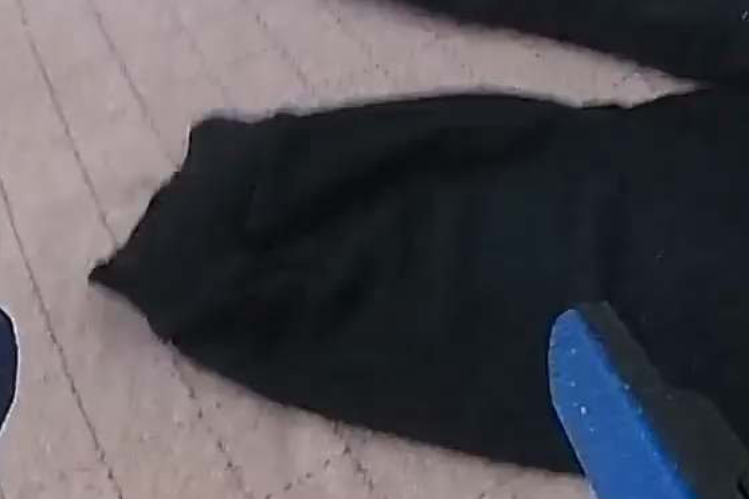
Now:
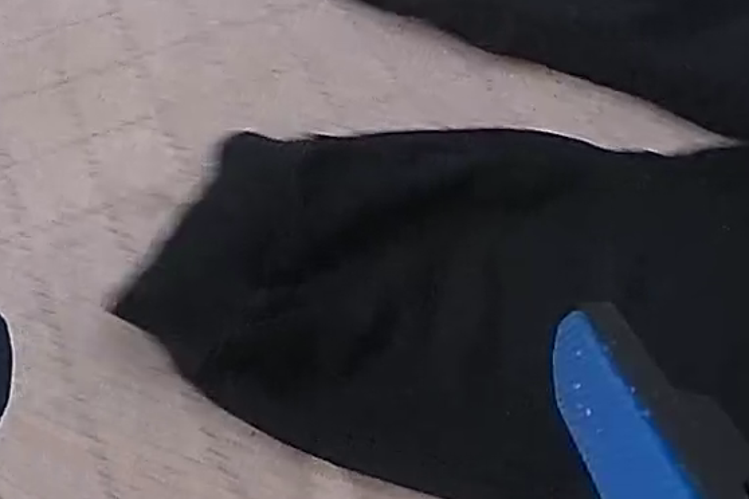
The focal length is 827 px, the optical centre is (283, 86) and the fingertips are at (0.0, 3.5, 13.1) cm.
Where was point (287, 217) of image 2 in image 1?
[261, 189]
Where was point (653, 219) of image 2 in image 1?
[629, 168]
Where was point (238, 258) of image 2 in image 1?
[214, 230]
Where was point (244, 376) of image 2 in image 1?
[224, 337]
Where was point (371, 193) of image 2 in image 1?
[342, 161]
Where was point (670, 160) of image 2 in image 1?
[638, 109]
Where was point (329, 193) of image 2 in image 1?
[300, 164]
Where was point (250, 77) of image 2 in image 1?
[227, 63]
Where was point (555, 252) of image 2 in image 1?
[529, 208]
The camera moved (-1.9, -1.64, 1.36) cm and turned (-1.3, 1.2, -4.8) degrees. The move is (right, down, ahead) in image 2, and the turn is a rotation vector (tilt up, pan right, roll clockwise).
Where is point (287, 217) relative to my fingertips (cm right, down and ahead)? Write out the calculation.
Same point in image 1: (261, 189)
Lens distortion: small
Without the rotation = (261, 189) rotated by (1.3, -1.2, 4.8) degrees = (236, 167)
Disparity in x = 236 - 287 = -51 px
Pixels from centre = 236 - 283 = -47 px
Depth = (focal length × move right - pixels from centre × move ahead) / disparity = (827 × (-1.9) - (-47) × 1.36) / (-51) = (-1571.3 - (-63.92)) / (-51) = -1507.38 / (-51) = 29.6 cm
Right of the camera = (x - centre x) × depth / focal length = (287 - 283) × 29.6 / 827 = 0.1 cm
Down from the camera = (y - centre y) × depth / focal length = (217 - 86) × 29.6 / 827 = 4.7 cm
From the fingertips = (right, down, depth) - fingertips = (0.1, 4.7, 29.6) - (0.0, 3.5, 13.1) = (0.1, 1.2, 16.5) cm
Between the fingers? no
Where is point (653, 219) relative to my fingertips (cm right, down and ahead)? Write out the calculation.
Same point in image 1: (629, 168)
Lens distortion: too large to triangulate
Depth by eye ≈ 30.4 cm
Right of the camera ≈ 14.8 cm
Down from the camera ≈ 5.3 cm
From the fingertips = (right, down, depth) - fingertips = (14.8, 5.3, 30.4) - (0.0, 3.5, 13.1) = (14.8, 1.8, 17.3) cm
Between the fingers? no
